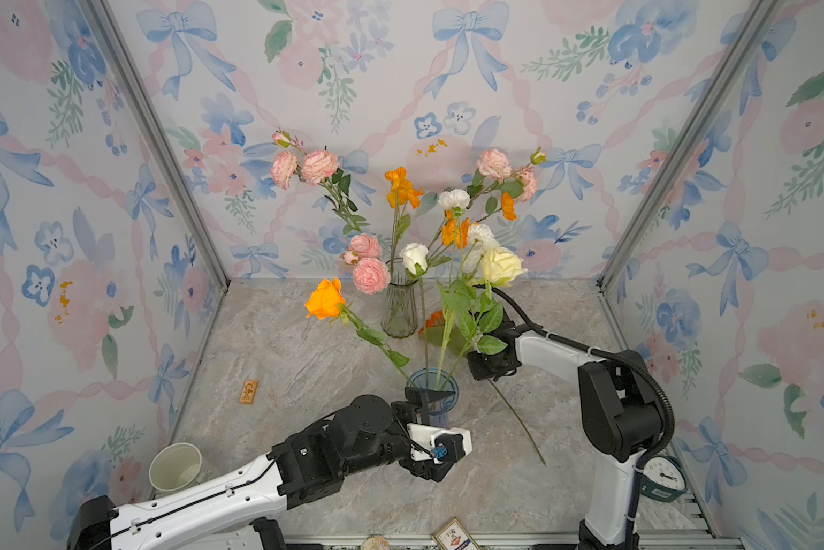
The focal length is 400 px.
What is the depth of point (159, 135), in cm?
89.0
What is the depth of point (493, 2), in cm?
74.2
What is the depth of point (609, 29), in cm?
77.0
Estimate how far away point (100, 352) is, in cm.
73.4
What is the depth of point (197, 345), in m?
1.144
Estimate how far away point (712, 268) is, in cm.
85.8
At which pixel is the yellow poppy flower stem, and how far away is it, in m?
(401, 193), 0.863 m
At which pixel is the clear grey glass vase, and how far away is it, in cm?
(399, 312), 102.7 cm
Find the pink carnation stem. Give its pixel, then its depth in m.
(371, 275), 0.776 m
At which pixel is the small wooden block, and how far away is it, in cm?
(249, 387), 98.7 cm
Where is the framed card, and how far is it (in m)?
(456, 541), 0.770 m
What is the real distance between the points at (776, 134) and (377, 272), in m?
0.761
